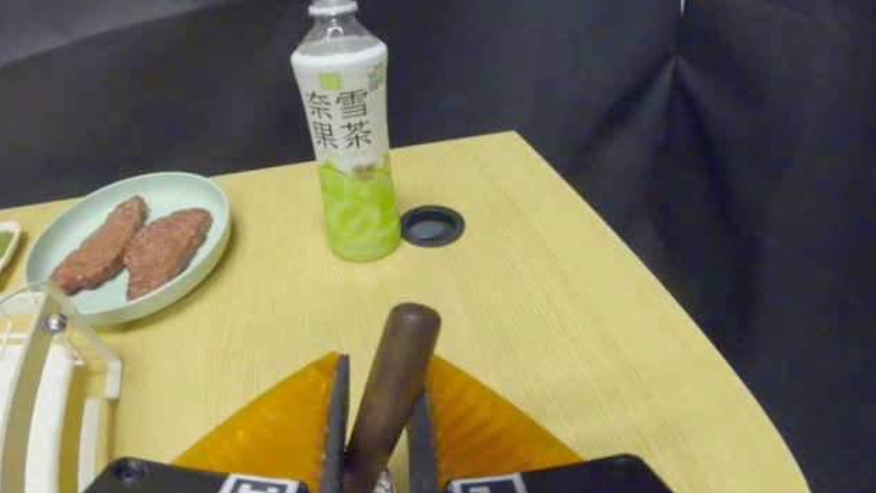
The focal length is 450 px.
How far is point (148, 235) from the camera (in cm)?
34.3
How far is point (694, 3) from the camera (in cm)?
49.8
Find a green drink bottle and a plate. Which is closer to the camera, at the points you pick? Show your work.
Green drink bottle: at (339, 61), depth ≈ 24.2 cm
Plate: at (176, 191), depth ≈ 41.4 cm
Depths: 24.2 < 41.4
Closer to the camera: green drink bottle
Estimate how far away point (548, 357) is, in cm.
23.6
